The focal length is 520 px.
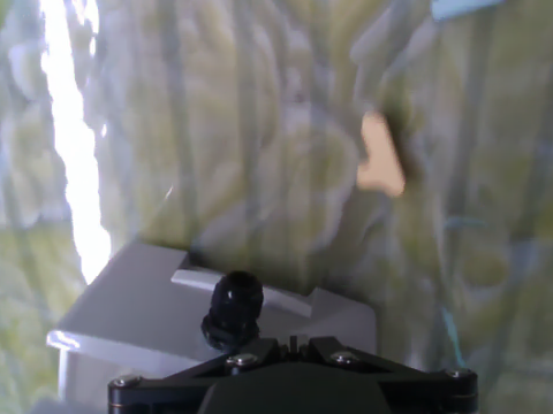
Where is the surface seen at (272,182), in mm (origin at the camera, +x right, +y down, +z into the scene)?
(-2, -15, 310)

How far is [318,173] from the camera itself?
0.990ft

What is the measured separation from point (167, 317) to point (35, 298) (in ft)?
0.61

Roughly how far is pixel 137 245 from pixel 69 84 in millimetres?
100

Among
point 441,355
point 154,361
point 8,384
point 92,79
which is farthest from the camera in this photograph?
point 8,384

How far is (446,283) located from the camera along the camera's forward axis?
1.055 feet

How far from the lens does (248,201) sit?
0.32m

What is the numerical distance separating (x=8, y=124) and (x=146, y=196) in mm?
91

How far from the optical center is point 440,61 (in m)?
0.26

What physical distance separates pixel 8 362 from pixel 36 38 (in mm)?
268

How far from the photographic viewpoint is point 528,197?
0.29m

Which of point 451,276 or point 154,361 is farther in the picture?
point 451,276

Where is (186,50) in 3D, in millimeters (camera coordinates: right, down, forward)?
(-48, -84, 281)

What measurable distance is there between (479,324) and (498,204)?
3.47 inches

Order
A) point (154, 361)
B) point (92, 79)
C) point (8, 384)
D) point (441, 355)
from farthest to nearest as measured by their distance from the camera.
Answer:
point (8, 384), point (441, 355), point (92, 79), point (154, 361)

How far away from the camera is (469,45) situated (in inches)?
10.02

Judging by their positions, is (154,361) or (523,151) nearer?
(154,361)

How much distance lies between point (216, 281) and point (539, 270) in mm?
192

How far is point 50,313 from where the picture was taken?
1.291 ft

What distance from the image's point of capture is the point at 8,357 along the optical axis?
42.5 cm

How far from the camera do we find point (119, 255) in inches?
11.39

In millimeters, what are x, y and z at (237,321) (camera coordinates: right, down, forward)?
(-17, 50, 229)
